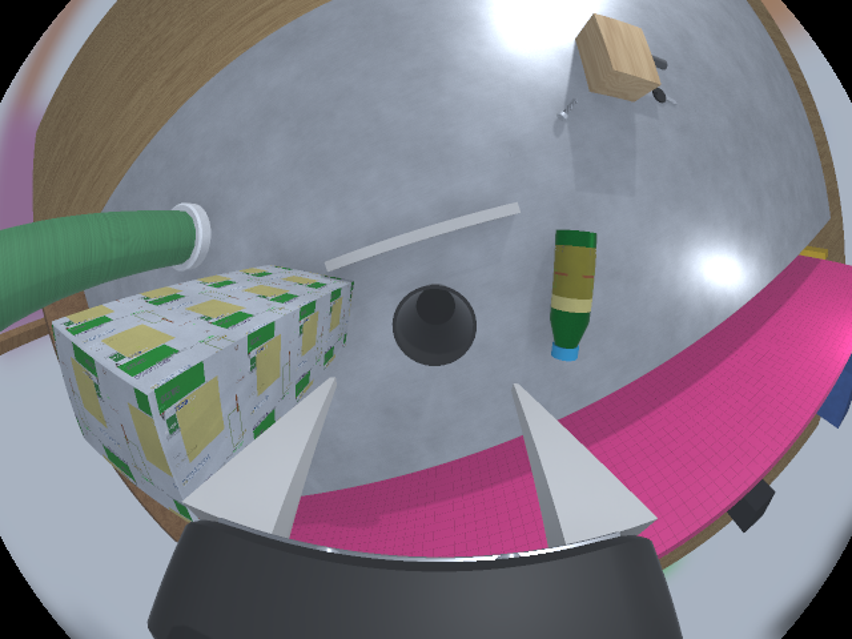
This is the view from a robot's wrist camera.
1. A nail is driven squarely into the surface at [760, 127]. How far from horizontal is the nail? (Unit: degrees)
90
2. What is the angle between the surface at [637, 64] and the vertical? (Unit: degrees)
90
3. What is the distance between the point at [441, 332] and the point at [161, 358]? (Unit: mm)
241
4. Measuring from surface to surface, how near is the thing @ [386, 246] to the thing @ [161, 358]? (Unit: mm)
7
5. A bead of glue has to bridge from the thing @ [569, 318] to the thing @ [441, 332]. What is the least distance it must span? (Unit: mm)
92
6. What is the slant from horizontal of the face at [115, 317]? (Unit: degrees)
90
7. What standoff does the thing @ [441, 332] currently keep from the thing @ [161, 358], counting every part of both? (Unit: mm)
56
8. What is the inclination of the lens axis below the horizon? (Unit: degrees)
75
